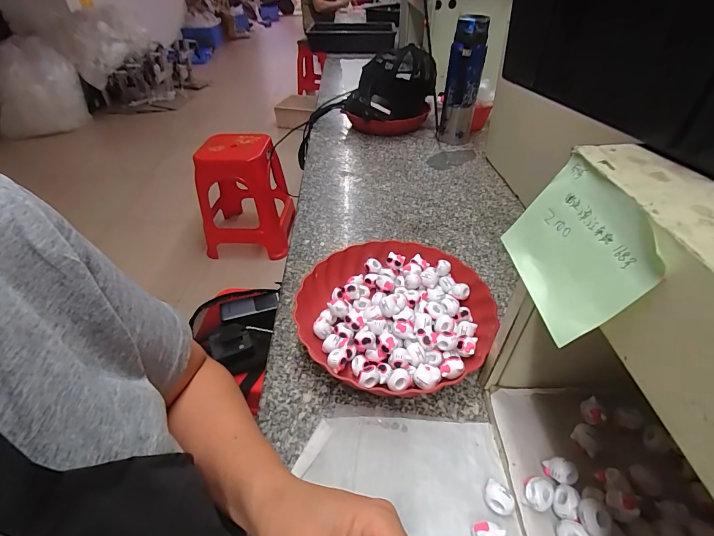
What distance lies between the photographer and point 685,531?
0.273m

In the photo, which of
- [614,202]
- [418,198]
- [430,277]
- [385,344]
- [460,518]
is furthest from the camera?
[418,198]

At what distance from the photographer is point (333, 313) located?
0.450 m

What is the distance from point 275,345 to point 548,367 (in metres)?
0.314

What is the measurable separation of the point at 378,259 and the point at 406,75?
0.772 m

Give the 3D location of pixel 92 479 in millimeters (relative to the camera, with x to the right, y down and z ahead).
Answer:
(-118, 94, 157)

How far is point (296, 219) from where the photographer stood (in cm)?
68.3

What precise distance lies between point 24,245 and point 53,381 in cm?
7.0

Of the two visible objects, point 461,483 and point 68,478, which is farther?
point 461,483

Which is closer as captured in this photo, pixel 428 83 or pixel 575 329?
pixel 575 329

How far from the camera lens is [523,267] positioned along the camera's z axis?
0.230m

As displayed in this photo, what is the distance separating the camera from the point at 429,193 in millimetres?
740

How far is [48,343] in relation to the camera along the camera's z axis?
0.170m

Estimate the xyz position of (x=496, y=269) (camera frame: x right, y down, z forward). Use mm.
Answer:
(219, 2, 552)

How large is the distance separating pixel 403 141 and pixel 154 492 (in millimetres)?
943

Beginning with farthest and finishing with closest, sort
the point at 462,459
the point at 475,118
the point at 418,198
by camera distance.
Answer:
1. the point at 475,118
2. the point at 418,198
3. the point at 462,459

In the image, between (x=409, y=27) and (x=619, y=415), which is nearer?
(x=619, y=415)

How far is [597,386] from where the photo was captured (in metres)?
0.357

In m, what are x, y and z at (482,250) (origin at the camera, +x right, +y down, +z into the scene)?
(0.210, -0.029, 0.588)

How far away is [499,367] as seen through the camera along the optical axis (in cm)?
35.2

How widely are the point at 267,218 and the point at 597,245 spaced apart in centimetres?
171.5

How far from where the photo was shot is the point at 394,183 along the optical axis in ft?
2.567

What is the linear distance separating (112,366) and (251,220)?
218.7 cm
